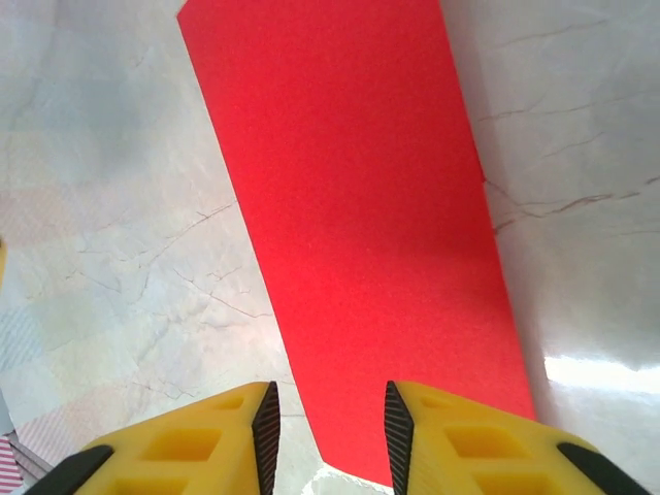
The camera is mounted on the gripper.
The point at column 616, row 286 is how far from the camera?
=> 99 mm
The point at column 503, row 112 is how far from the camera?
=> 105 mm
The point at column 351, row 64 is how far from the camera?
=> 127 mm
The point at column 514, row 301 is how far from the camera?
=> 115 mm
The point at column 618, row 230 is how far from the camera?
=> 96 mm
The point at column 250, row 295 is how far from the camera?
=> 184 mm
